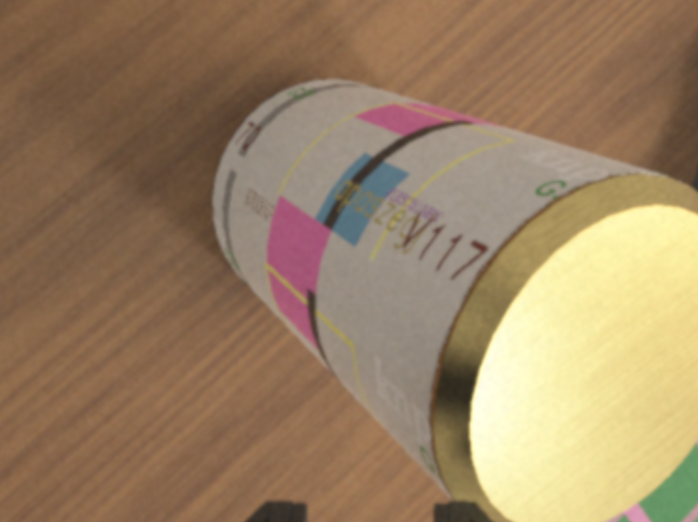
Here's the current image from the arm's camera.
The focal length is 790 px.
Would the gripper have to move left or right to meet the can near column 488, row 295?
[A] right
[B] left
[A] right

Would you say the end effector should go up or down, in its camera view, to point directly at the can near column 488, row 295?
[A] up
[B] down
[A] up

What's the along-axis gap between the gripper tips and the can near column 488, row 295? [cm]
1.1 cm.

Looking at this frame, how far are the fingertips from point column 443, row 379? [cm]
2.2 cm.

